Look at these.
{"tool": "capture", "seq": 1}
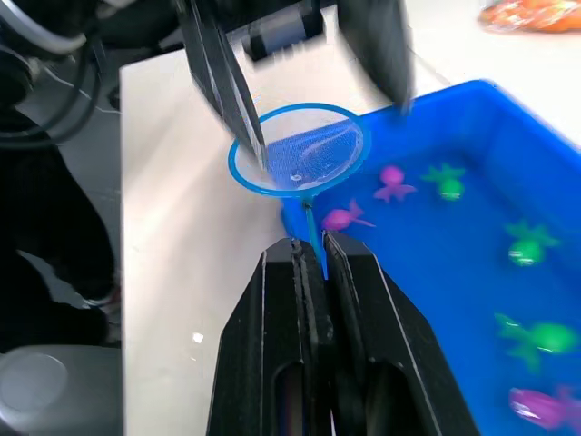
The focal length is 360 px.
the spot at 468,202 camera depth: 28.7 cm
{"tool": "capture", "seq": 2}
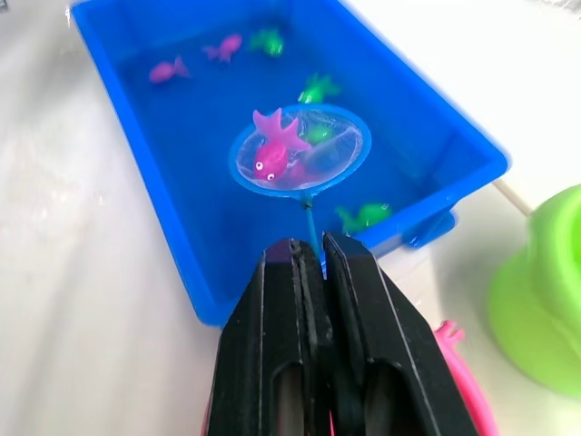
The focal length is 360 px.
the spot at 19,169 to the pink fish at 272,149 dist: 26.3 cm
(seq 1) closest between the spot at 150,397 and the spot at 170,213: The spot at 150,397
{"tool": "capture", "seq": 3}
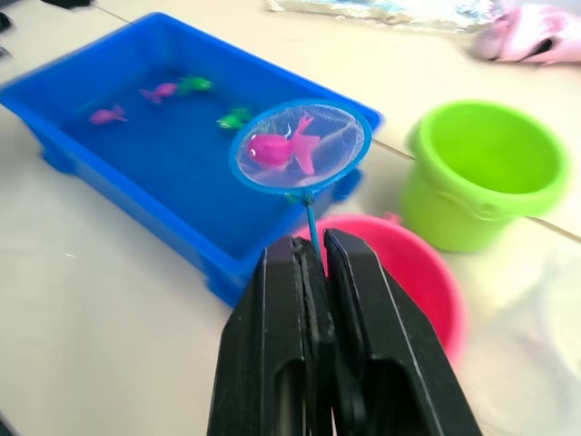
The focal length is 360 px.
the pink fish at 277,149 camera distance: 20.0 cm
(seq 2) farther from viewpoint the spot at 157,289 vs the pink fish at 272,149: The spot at 157,289
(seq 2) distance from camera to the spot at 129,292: 25.9 cm
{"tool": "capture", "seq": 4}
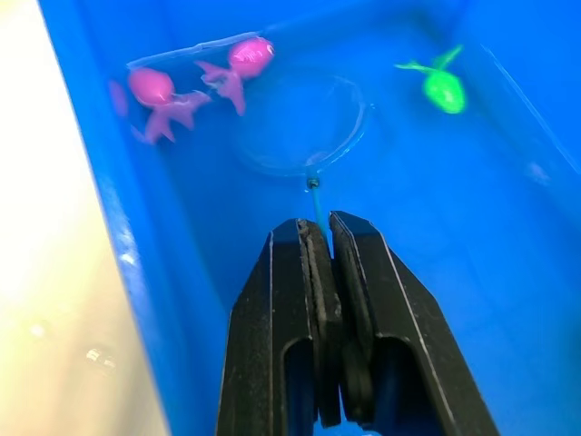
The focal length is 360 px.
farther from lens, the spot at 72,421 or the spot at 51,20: The spot at 72,421
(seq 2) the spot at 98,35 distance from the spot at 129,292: 22.9 cm
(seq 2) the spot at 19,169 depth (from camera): 31.8 cm
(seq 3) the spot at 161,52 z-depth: 43.0 cm
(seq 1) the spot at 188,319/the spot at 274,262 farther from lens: The spot at 188,319
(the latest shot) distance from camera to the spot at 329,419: 6.3 cm
